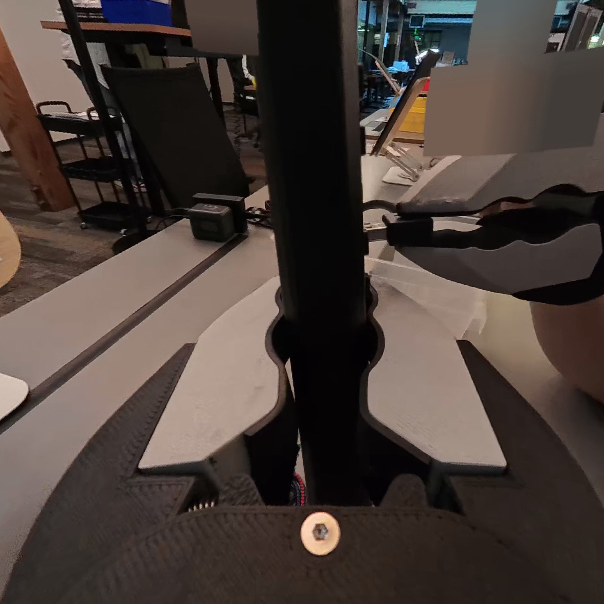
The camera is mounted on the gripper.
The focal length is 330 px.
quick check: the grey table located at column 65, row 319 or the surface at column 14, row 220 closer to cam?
grey table located at column 65, row 319
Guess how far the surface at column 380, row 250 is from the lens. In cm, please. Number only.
57.9
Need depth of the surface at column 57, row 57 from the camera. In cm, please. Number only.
413.1
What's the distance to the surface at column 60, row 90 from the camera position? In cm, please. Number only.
421.7
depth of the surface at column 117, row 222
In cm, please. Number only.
231.9
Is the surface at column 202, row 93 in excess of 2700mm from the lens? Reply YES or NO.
NO
